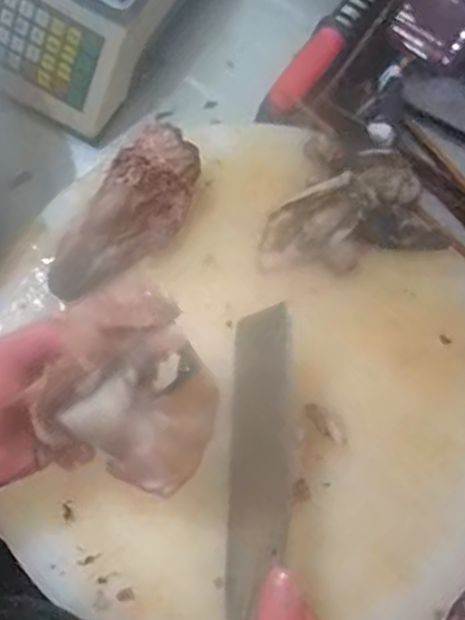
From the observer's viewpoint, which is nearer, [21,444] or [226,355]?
[21,444]

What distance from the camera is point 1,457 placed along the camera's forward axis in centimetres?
37.0

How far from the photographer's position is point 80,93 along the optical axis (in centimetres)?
57.2

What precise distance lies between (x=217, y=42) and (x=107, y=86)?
0.152 metres

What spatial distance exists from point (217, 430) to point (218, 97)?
13.99 inches

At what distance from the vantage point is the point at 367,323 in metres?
0.523

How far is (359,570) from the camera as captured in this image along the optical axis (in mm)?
474

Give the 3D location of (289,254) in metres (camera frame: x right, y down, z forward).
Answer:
(0.049, -0.048, 0.534)

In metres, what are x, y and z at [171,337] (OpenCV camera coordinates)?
(-0.038, 0.017, 0.379)

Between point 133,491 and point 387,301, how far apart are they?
10.25 inches

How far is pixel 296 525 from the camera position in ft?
1.575

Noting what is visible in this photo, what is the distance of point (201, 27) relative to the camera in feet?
2.150

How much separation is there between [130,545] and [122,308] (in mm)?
209

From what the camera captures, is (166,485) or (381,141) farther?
(381,141)

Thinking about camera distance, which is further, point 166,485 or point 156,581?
point 156,581

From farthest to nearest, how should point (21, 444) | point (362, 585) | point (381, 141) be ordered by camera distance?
point (381, 141)
point (362, 585)
point (21, 444)

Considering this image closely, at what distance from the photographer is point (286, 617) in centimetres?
34.9

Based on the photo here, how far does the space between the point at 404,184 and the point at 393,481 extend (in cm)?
24.8

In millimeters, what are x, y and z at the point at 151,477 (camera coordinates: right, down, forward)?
(-51, 104, 384)

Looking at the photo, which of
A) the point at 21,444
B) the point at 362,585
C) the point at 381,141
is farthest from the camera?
the point at 381,141

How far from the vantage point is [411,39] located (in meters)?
0.586

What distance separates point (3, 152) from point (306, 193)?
30.6 centimetres

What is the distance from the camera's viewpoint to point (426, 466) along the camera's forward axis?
500 millimetres
